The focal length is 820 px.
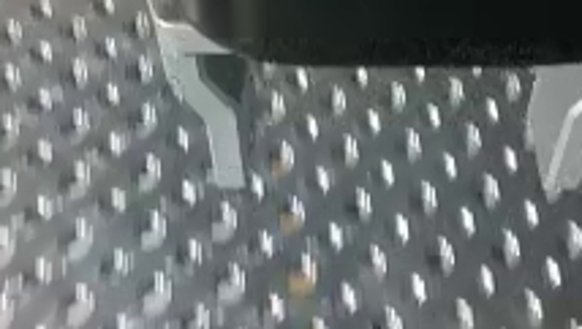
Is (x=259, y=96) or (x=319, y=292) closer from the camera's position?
(x=319, y=292)

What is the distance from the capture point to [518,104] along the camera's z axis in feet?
0.877

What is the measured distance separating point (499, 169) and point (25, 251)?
140 millimetres

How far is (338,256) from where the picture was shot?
235 mm

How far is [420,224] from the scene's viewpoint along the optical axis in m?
0.242

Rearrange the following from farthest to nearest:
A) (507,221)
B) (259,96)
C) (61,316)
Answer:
(259,96) > (507,221) > (61,316)

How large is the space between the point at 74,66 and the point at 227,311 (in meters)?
0.097

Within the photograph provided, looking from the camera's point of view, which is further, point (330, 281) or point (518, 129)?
point (518, 129)

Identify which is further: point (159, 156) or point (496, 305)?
point (159, 156)

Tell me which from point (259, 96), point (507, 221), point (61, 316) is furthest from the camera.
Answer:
point (259, 96)

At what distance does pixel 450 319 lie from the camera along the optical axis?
226mm

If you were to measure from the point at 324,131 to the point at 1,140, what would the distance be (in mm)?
97

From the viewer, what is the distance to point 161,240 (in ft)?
0.771

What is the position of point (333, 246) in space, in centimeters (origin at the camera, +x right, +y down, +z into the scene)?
(1.2, 2.3, 23.6)

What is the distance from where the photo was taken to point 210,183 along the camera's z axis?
0.246m

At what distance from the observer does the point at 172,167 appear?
0.248 metres

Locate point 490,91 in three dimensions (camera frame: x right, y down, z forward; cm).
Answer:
(6.6, -2.4, 27.0)

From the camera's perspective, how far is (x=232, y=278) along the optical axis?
0.754ft

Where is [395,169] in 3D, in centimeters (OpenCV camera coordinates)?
(3.2, 0.2, 25.2)

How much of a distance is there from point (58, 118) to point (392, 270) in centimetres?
11.1

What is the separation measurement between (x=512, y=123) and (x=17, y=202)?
0.152m

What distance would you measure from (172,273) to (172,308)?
0.034ft

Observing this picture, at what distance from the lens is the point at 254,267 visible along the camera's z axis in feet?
0.760
